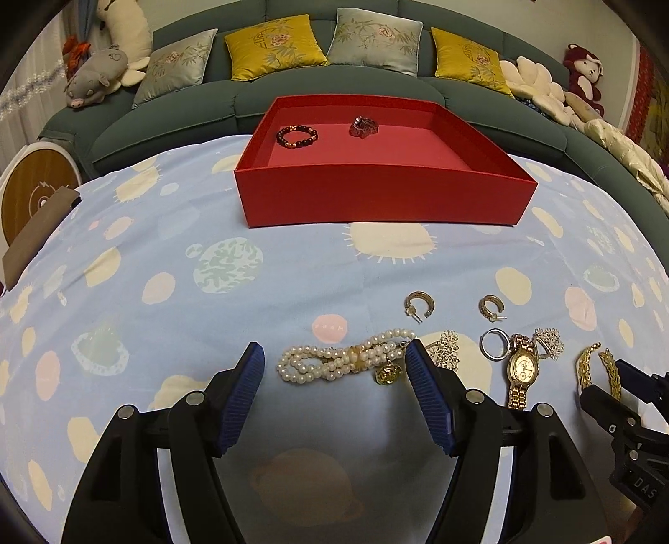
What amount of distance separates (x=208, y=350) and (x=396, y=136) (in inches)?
13.31

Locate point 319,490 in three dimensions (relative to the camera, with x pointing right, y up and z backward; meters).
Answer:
(-0.007, -0.093, -0.088)

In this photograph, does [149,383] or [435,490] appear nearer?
[435,490]

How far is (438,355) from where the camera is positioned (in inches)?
5.10

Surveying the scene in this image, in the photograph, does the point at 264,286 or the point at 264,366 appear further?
the point at 264,286

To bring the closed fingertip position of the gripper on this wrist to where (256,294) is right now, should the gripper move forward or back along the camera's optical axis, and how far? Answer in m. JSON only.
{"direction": "forward", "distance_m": 0.022}

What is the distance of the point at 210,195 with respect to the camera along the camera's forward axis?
0.716 feet

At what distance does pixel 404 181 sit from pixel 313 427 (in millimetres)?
157

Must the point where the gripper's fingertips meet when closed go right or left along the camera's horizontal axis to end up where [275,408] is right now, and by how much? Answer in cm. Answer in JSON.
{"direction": "left", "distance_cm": 2.9}

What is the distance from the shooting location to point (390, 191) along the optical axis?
6.69 inches

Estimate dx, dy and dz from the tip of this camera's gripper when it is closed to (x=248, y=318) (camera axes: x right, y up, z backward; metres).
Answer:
(-0.050, 0.014, -0.012)

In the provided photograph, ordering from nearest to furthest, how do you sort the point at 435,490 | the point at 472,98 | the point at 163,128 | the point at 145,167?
the point at 435,490, the point at 145,167, the point at 163,128, the point at 472,98

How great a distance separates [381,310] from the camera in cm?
14.7

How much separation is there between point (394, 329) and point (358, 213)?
91mm

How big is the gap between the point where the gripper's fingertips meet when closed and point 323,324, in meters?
0.017

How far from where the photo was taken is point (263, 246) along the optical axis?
177 mm

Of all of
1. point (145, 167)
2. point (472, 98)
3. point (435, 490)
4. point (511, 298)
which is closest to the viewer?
point (435, 490)

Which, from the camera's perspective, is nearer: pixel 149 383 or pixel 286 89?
pixel 149 383

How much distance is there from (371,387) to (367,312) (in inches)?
1.71

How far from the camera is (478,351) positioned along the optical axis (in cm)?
13.0

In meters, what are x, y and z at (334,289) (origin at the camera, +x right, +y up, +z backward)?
(-0.001, -0.005, -0.155)

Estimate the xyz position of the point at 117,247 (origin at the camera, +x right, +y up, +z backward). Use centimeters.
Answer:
(-20.6, 3.2, -17.9)

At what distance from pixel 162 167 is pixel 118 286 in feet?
0.658

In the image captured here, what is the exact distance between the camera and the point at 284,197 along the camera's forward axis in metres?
0.167

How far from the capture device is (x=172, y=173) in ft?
0.831

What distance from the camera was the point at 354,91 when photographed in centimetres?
66.4

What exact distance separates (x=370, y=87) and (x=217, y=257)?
81.7 cm
